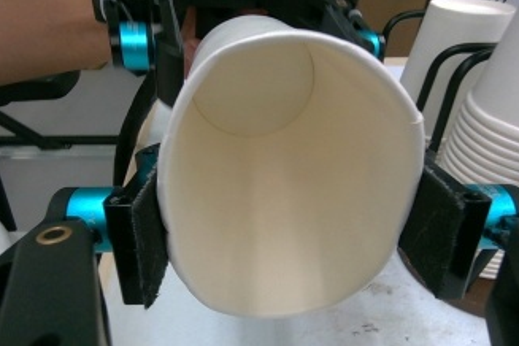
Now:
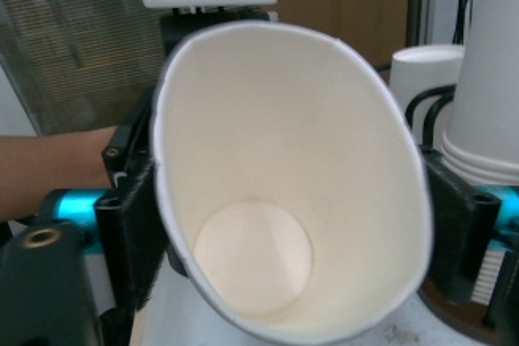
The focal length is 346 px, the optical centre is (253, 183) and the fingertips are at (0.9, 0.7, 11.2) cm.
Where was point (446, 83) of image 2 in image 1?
[485, 40]
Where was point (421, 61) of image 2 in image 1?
[461, 11]
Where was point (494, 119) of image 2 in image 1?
out of view
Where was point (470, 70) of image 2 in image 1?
[516, 32]
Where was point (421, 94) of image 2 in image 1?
[453, 47]
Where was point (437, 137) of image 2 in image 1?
[460, 96]
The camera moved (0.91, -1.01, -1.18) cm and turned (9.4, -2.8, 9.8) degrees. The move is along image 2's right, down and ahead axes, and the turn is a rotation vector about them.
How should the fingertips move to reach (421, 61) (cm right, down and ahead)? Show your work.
Match in image 1: (461, 11)
Lens distortion: small
Corrected for the turn = (461, 11) rotated by (-9.4, 2.8, -9.8) degrees = (442, 41)
Disparity in x = 442 − 421 = 21 px
Pixels from centre = 442 − 253 = 189 px
Depth = (focal length × move right − pixels from centre × move ahead) / disparity = (346 × 0.91 − 189 × (-1.18)) / 21 = (314.86 − (-223.02)) / 21 = 537.88 / 21 = 25.6 cm
Right of the camera = (x − centre x) × depth / focal length = (421 − 253) × 25.6 / 346 = 12.4 cm
Down from the camera = (y − centre y) × depth / focal length = (61 − 183) × 25.6 / 346 = -9.0 cm
From the fingertips = (right, down, depth) − fingertips = (12.4, -9.0, 25.6) − (0.9, 0.7, 11.2) = (11.5, -9.7, 14.4) cm
Between the fingers? no
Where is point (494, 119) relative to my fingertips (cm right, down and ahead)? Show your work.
Match in image 1: out of view, so can't triangulate
Depth by eye ≈ 17.0 cm
Right of the camera ≈ 12.0 cm
Down from the camera ≈ -3.2 cm
From the fingertips = (right, down, depth) − fingertips = (12.0, -3.2, 17.0) − (0.9, 0.7, 11.2) = (11.1, -3.9, 5.8) cm
Between the fingers? no
